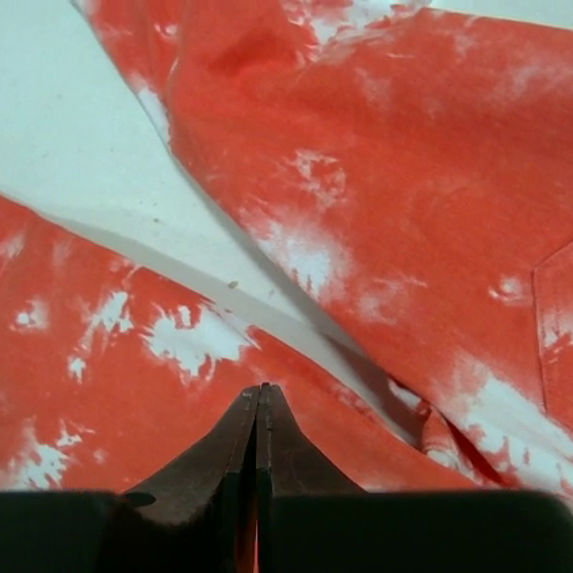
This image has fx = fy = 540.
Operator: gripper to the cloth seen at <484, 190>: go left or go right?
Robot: Right.
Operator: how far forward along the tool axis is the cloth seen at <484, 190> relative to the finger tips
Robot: 0.141 meters.
